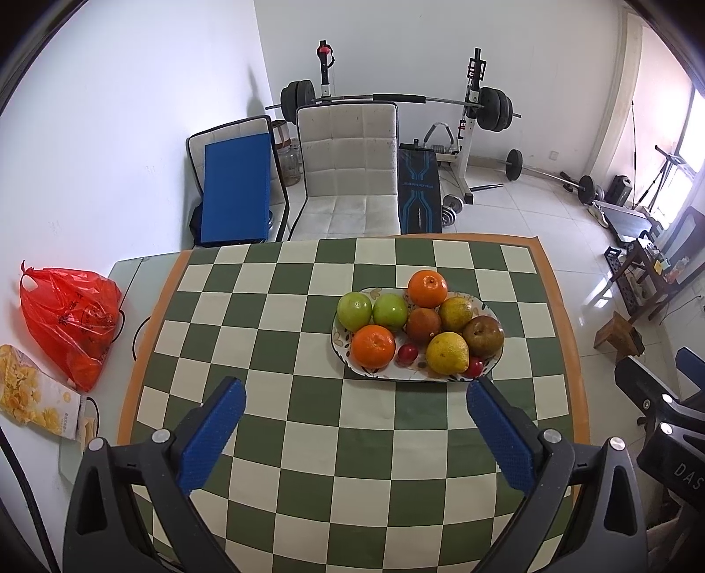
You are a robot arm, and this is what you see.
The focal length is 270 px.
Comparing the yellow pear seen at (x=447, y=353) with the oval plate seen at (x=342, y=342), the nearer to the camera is the yellow pear.
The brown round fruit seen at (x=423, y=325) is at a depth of 15 inches.
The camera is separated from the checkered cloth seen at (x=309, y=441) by 14 inches.
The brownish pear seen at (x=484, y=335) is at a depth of 14 inches.
